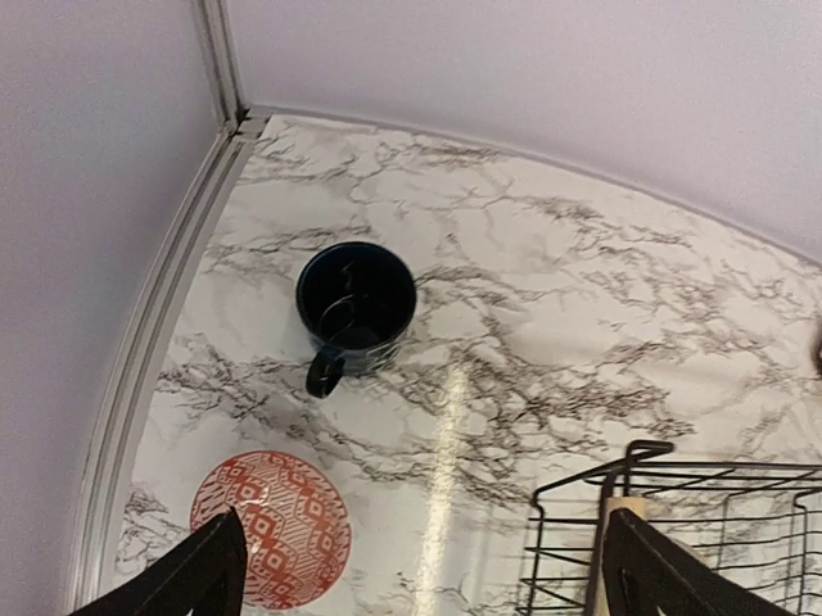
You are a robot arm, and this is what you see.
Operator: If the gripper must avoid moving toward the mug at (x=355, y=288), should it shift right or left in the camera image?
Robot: right
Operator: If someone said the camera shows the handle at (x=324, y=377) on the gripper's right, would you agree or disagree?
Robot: disagree
